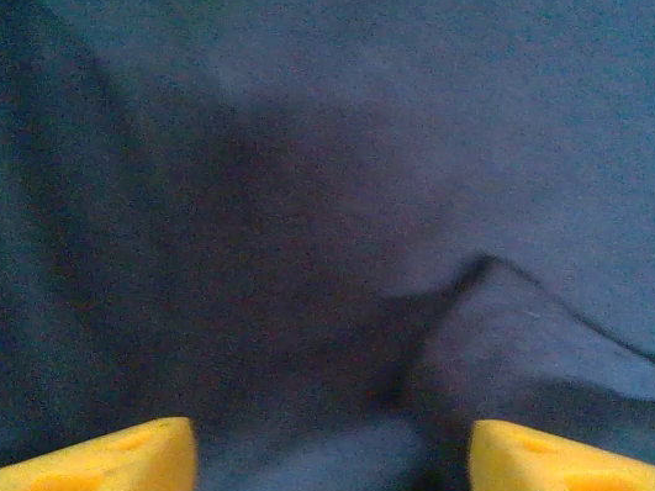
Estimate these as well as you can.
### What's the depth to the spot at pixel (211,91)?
I'd estimate 130 millimeters.

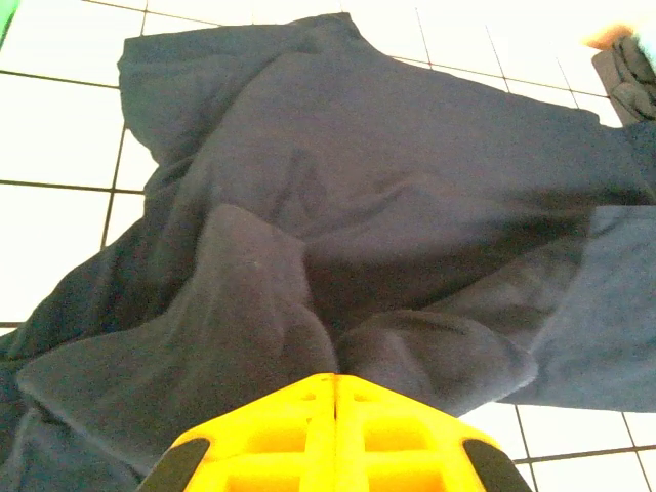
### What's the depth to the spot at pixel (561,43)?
I'd estimate 551 millimeters.

